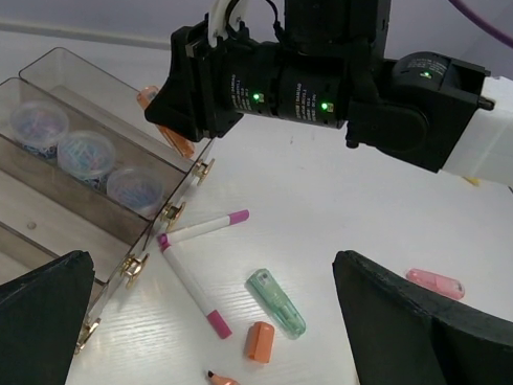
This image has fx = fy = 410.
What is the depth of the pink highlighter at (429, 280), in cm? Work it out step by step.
Actual size ≈ 8.8 cm
Opposite edges: (406, 273), (464, 292)
Size in the image = √((464 - 406)² + (292 - 273)²) = 61 px
Depth = focal length · actual size / size in the image = 410 · 8.8 / 61 = 59.1 cm
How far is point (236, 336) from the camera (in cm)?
43.2
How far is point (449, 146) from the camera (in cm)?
27.5
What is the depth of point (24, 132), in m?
0.430
